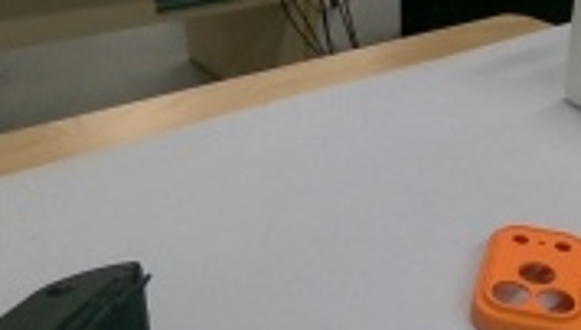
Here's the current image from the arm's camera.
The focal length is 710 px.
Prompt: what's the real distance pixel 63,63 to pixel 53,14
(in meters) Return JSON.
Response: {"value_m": 0.77}

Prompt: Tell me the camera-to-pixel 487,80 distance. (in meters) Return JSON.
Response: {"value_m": 0.54}

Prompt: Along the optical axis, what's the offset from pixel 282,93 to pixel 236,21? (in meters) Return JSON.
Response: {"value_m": 1.44}

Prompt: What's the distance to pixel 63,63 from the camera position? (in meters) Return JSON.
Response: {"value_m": 2.20}

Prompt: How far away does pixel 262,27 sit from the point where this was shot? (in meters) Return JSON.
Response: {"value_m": 1.91}

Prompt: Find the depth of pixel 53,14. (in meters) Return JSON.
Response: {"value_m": 1.46}

